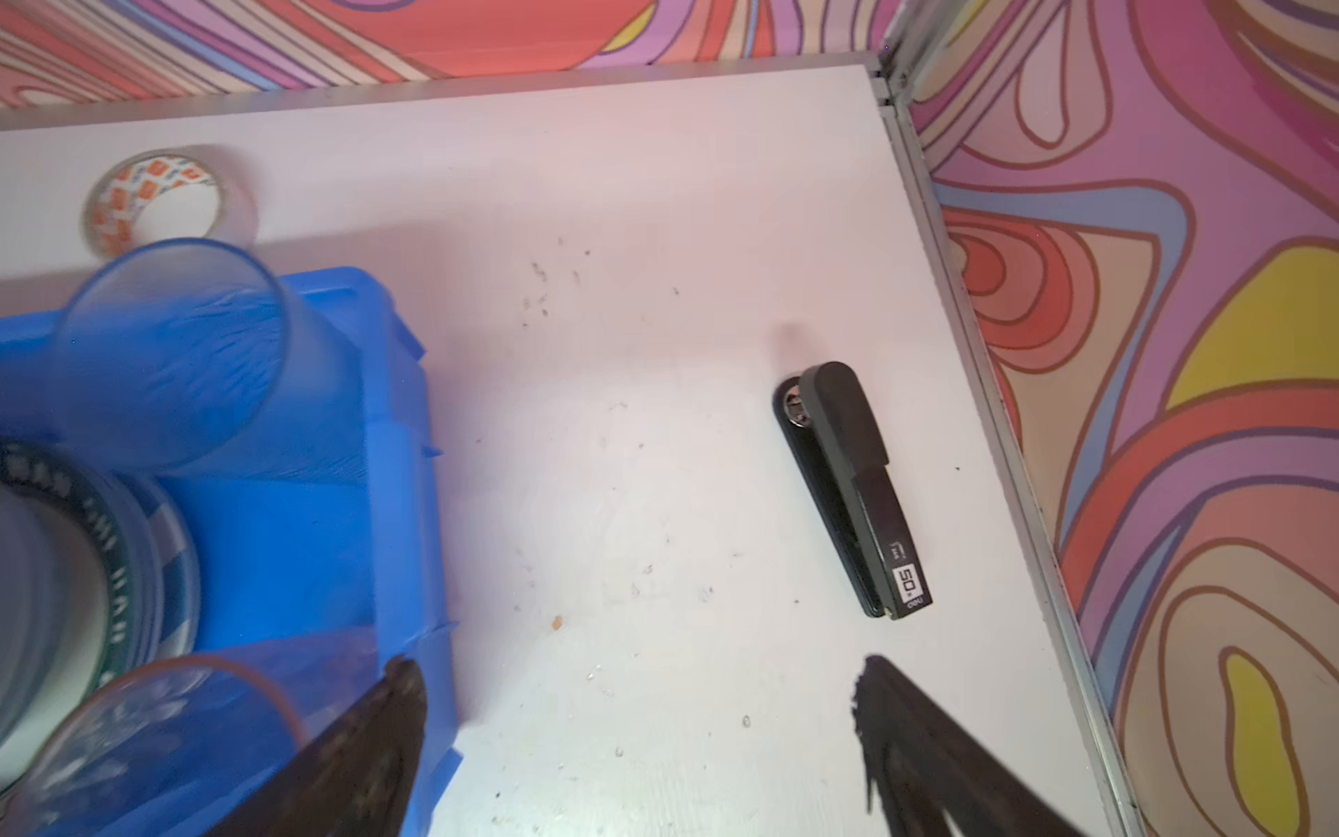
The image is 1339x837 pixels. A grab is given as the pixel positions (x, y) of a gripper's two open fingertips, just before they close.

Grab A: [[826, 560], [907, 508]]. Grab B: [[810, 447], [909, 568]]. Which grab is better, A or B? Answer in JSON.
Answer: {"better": "A", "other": "too_narrow"}

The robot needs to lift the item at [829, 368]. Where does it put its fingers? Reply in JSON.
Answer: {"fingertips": [[790, 483], [927, 529]]}

